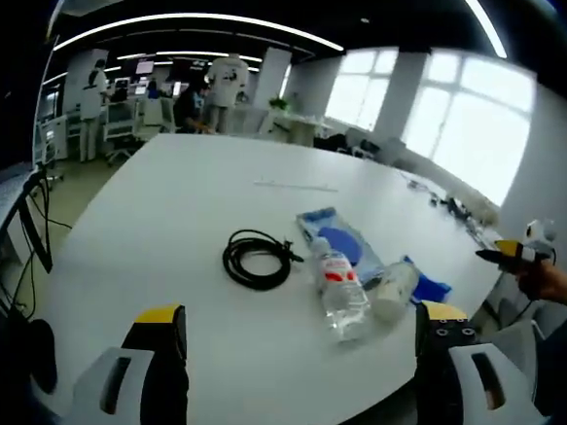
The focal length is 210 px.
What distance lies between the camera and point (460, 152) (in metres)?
1.696

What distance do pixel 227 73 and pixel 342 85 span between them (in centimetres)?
275.7

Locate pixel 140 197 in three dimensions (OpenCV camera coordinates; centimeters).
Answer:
(-33.7, -3.7, 40.0)

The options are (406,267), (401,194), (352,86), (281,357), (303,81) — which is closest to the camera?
(281,357)

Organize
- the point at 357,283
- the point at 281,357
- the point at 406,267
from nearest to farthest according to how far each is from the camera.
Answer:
the point at 281,357 < the point at 357,283 < the point at 406,267

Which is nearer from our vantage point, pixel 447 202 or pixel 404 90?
pixel 447 202

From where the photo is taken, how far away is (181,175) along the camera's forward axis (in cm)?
53.8

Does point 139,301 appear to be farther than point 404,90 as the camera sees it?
No

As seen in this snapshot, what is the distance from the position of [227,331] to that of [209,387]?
78mm

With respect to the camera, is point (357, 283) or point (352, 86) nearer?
point (357, 283)

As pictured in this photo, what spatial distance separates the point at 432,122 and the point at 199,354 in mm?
3074

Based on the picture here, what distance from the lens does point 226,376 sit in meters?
0.163

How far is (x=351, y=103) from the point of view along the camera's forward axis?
3.507m

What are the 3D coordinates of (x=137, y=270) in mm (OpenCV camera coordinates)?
(-222, 85, 245)

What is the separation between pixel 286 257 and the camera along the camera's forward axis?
0.334m

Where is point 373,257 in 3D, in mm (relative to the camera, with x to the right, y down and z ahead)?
(192, 95, 403)

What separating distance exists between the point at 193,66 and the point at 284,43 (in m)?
2.865

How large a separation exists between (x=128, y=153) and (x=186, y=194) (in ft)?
8.594

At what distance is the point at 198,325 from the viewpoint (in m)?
0.210

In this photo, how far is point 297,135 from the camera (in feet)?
12.408

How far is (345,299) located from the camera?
0.786 feet

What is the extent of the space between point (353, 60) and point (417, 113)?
219.8 centimetres

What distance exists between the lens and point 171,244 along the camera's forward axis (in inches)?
12.31
